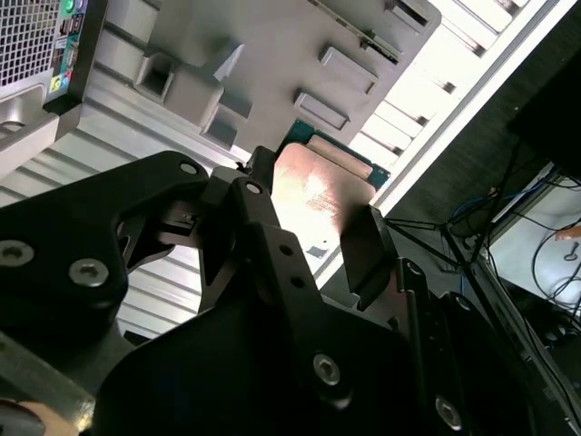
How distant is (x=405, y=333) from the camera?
87 millimetres

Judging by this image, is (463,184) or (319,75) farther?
(463,184)

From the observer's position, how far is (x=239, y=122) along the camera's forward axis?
37.1 centimetres

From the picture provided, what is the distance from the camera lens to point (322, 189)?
5.64 inches

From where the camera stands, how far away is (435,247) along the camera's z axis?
4.563 feet

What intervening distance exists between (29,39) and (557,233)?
5.192ft

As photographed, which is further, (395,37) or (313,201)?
(395,37)

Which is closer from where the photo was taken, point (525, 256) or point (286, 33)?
point (286, 33)

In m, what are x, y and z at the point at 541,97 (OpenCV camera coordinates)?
(0.804, -0.378, 1.134)

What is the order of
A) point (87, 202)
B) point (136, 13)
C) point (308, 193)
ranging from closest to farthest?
point (87, 202), point (308, 193), point (136, 13)

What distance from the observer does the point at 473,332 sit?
3.91 inches

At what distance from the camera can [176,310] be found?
1.772 ft

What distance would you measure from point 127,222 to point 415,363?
71mm

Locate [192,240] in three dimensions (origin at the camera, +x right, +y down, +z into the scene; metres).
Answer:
(-0.029, 0.007, 0.107)

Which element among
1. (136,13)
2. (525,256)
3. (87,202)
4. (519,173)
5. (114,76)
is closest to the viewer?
(87,202)

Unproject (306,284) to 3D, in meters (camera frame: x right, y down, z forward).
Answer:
(0.004, 0.015, 0.079)

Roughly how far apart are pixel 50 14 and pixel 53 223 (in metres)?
0.279

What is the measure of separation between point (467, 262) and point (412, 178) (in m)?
0.850

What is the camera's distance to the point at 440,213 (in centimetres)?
142.2

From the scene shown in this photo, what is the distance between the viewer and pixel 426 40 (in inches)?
12.76

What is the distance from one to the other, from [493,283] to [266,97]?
103.8cm

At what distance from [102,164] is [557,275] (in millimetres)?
1676

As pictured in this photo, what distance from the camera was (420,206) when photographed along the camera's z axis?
4.615 feet
